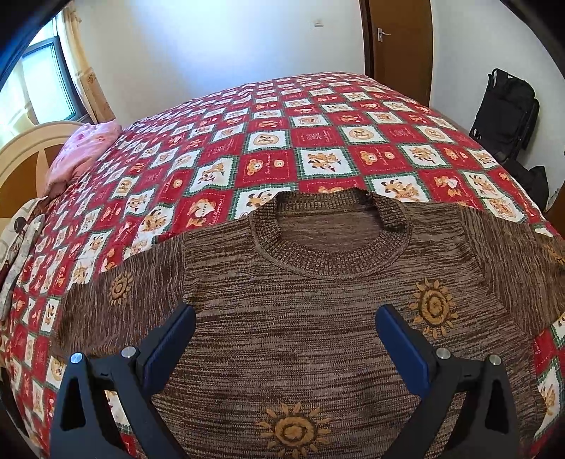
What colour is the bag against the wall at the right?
Black
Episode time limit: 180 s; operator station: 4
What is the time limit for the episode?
180 s
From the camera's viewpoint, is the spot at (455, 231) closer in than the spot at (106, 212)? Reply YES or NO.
YES
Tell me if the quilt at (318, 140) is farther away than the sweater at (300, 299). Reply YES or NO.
YES
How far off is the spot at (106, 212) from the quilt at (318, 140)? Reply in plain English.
The direct distance between the quilt at (318, 140) and the spot at (106, 212) works out to 50.3 centimetres.
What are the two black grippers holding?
Neither gripper appears to be holding anything.
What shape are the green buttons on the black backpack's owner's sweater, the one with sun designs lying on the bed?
No green buttons are visible on it.
